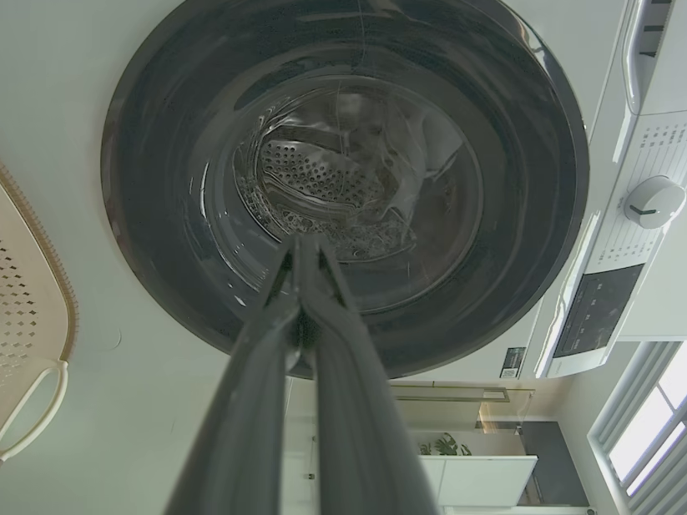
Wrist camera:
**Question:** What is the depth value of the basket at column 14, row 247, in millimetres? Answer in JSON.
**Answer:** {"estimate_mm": 431}

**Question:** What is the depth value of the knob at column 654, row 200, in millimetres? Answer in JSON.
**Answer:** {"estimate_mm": 389}

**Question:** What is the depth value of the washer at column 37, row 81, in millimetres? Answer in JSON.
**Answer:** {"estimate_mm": 382}

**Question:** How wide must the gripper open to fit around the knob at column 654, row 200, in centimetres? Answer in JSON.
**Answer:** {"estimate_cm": 4.7}

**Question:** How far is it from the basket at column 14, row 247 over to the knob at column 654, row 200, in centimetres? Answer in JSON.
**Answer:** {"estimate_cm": 66.3}

